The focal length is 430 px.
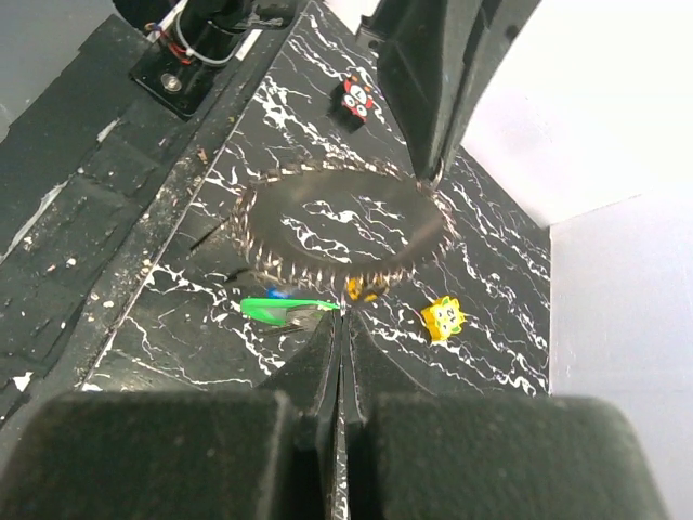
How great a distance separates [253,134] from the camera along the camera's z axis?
19.66 inches

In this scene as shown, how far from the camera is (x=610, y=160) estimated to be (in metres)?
0.814

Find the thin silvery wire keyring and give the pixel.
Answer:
[250,244]

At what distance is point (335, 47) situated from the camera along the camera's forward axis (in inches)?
25.26

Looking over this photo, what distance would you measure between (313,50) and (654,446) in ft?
2.537

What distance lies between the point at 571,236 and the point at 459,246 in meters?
0.382

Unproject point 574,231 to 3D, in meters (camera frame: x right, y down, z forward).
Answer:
(0.506, -0.074, 0.939)

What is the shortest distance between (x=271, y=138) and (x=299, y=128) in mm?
51

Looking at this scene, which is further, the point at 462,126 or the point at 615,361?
the point at 615,361

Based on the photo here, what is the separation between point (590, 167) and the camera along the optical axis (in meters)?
0.837

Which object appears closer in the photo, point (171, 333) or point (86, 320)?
point (86, 320)

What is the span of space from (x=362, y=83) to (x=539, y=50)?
296 millimetres

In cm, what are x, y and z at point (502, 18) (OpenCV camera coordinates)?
(7.6, -12.0, 20.6)

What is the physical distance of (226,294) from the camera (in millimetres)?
425

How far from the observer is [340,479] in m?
0.058

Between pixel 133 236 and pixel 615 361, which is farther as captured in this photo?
pixel 615 361

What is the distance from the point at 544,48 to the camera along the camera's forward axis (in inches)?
26.56

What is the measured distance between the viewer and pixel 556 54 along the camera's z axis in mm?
678
